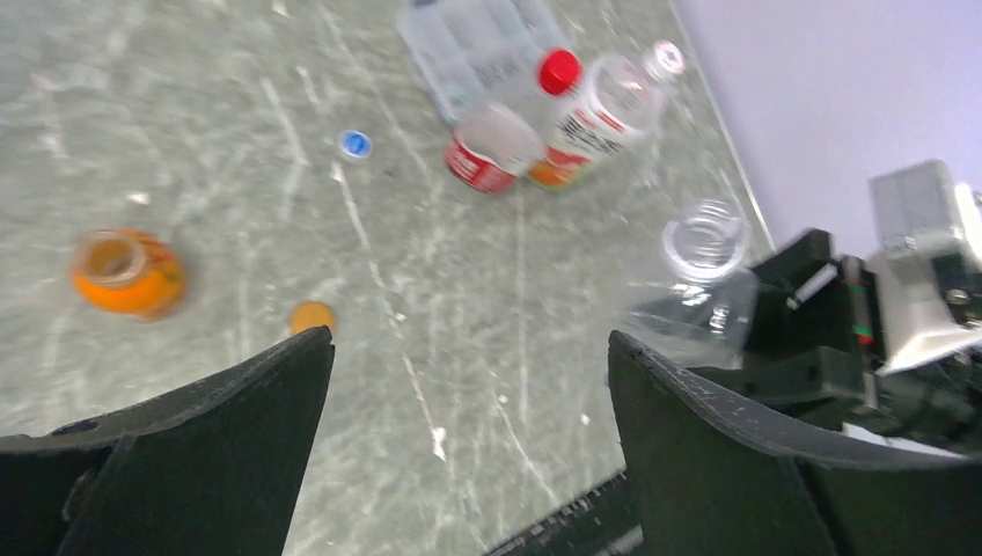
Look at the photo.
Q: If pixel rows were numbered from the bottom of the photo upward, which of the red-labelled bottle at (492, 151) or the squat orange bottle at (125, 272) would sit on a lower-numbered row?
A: the squat orange bottle
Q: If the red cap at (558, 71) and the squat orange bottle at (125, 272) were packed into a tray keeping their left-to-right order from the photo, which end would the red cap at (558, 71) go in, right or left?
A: right
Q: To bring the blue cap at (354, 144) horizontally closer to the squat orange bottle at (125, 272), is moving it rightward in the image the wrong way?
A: yes
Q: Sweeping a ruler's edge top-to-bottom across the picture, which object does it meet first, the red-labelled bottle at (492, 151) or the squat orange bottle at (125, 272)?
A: the red-labelled bottle
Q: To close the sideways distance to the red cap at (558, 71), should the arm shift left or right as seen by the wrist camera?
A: right
